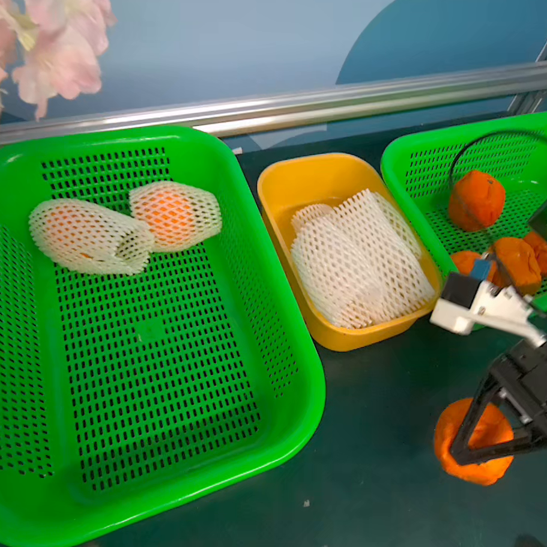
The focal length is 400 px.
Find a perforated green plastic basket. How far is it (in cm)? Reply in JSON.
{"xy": [140, 389], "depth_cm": 39.8}
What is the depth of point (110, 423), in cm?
37.9
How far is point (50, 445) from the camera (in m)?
0.351
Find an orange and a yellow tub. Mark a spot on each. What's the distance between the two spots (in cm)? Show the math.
Orange: pixel (476, 206), depth ≈ 53.9 cm
Yellow tub: pixel (316, 179), depth ≈ 53.5 cm
Difference across the image ≈ 21.7 cm
Depth difference = 53.9 - 53.5 = 0.4 cm
Distance = √(difference across the image² + depth difference²) = √(21.7² + 0.4²) = 21.7 cm
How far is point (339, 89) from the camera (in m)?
0.579
